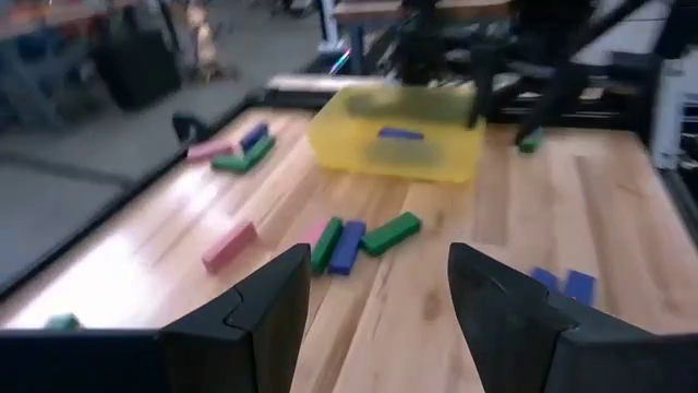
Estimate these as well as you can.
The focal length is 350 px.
Where would you grab the pink block at (241, 236), its right or left side, to pull it out toward the nearest side edge of the image?
[1] left
[2] right
[1]
Two claims: the green block at (404, 225) is to the left of the pink block at (241, 236), or the green block at (404, 225) is to the right of the pink block at (241, 236), from the camera's view. Which direction appears in the true claim: left or right?
[1] left
[2] right
[2]
